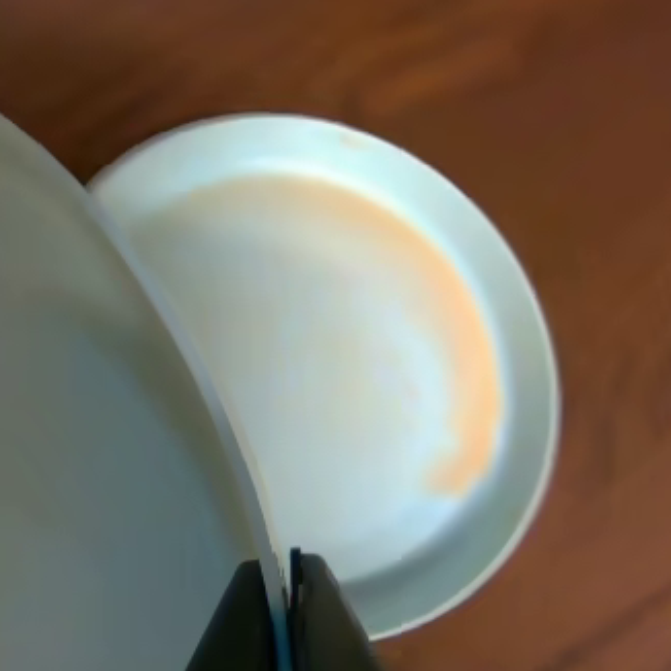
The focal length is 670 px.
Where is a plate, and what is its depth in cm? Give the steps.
Location: (332, 264)
Edge pixels: (248, 116), (486, 579)
Apparent span = √((486 − 248)² + (579 − 116)²) = 521 px
Real span ≈ 18.8 cm
Distance = focal length × real span ÷ apparent span = 670 × 18.8 ÷ 521 = 24.2 cm
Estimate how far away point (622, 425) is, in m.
0.275
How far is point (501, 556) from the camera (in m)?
0.229
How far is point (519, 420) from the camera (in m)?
0.251
